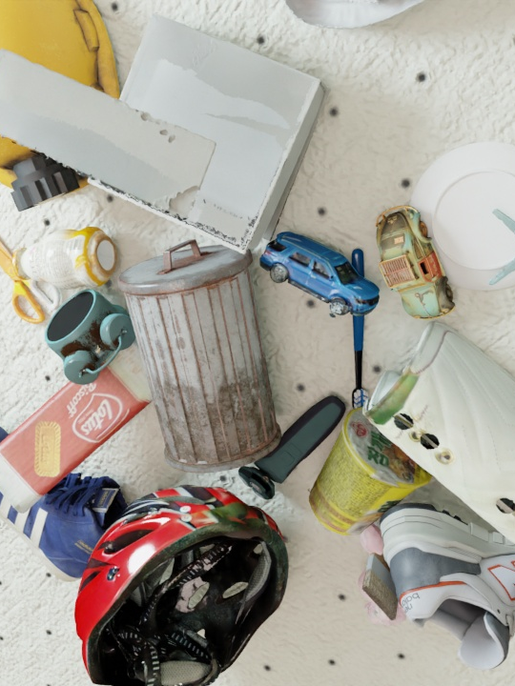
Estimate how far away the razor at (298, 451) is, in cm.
91.2
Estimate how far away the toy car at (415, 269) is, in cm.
79.8
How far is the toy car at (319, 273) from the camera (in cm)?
82.1
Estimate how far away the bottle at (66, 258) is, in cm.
92.2
